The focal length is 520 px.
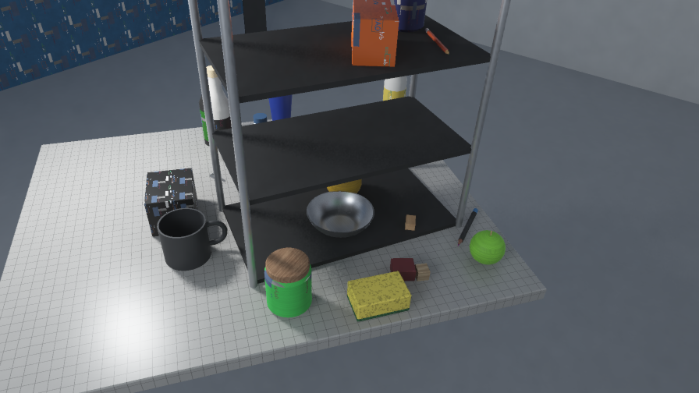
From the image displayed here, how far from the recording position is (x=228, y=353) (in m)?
0.844

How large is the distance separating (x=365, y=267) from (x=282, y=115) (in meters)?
0.558

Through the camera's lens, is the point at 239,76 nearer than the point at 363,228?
Yes

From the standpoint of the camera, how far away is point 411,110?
3.680 ft

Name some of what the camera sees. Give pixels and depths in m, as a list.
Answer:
- sponge [378,295]: 0.902 m
- jar [288,282]: 0.852 m
- box [374,33]: 0.808 m
- bowl [340,214]: 1.118 m

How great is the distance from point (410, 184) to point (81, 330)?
0.733 metres

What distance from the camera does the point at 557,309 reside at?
2.085 m

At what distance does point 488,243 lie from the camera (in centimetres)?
99.3

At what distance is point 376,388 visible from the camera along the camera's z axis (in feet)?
5.822

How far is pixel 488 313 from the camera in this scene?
6.744 ft

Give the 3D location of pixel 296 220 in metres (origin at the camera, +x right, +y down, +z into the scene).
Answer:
(-0.113, 0.050, 1.103)

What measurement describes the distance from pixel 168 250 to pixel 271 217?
0.229 meters

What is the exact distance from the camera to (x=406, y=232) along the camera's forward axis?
108.3 cm

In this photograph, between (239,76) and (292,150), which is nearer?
(239,76)

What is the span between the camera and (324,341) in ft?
2.881

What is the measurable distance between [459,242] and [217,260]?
19.14 inches

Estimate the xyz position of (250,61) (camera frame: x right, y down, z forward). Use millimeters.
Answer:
(-160, -216, 837)

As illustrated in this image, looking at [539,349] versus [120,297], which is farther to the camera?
[539,349]
